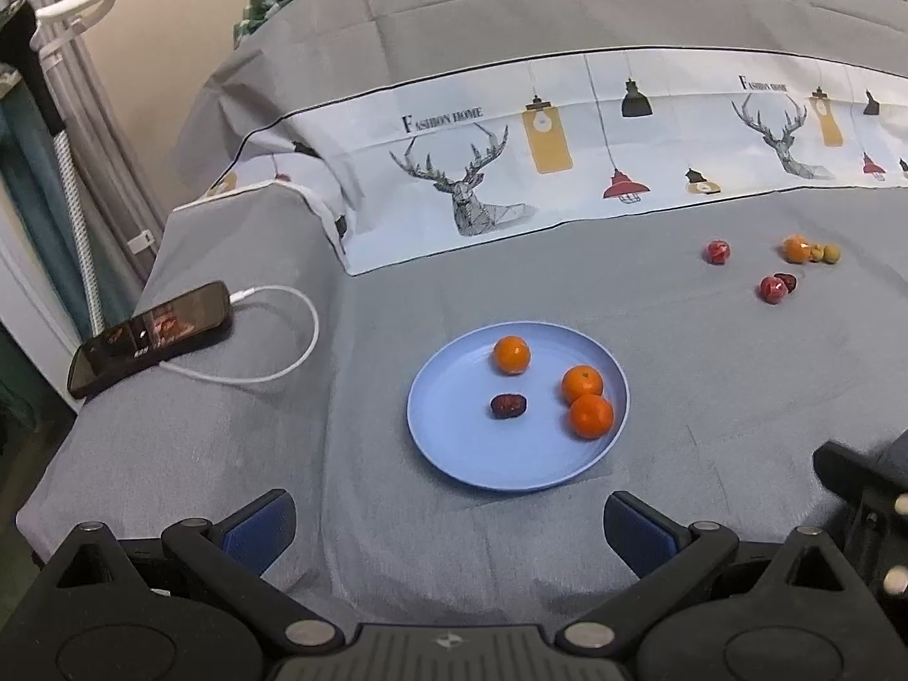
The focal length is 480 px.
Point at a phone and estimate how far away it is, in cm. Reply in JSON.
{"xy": [148, 337], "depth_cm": 33.9}
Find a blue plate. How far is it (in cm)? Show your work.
Position in the image: (461, 446)
Opposite edges: (407, 407), (629, 407)
Apparent size = 629 - 407 = 222 px
Actual size ≈ 20.1 cm
Distance = focal length × actual size / apparent size = 480 × 20.1 / 222 = 43.5 cm
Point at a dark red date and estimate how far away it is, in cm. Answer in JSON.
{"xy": [507, 405], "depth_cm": 42.3}
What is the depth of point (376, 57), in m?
0.619
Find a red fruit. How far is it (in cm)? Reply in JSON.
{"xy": [718, 252], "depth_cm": 52.4}
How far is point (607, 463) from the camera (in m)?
0.384
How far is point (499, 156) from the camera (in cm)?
69.9
